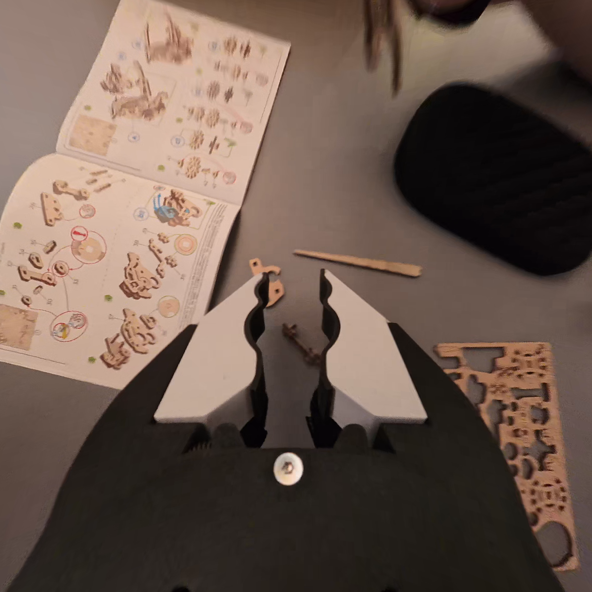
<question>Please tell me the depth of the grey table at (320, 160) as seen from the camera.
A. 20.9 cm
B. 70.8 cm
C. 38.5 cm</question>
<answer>A.</answer>
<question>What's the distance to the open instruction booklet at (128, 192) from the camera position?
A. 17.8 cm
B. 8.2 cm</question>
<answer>A.</answer>
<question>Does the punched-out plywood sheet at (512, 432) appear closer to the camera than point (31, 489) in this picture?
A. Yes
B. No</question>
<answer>B.</answer>
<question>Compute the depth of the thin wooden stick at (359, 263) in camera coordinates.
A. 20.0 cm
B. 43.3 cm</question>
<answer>A.</answer>
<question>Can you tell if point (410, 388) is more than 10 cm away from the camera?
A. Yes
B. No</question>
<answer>B.</answer>
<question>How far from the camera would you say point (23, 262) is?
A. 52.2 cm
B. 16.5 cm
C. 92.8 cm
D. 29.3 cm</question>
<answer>B.</answer>
